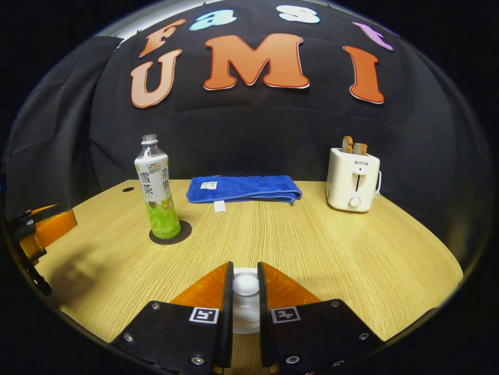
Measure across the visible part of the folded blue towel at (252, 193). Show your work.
Physical span ≈ 36.9 cm
Edge pixels: (186, 194), (301, 193)
Span in the image = √((301 − 186)² + (194 − 193)²) = 115 px
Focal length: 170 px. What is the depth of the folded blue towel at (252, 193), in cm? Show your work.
Distance = focal length × physical span ÷ span in the image = 170 × 36.9 ÷ 115 = 54.5 cm
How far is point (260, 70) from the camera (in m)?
0.432
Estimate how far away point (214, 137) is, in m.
0.590
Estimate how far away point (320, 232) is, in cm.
31.2
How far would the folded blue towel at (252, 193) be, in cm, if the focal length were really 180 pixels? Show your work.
Distance = focal length × physical span ÷ span in the image = 180 × 36.9 ÷ 115 = 57.8 cm
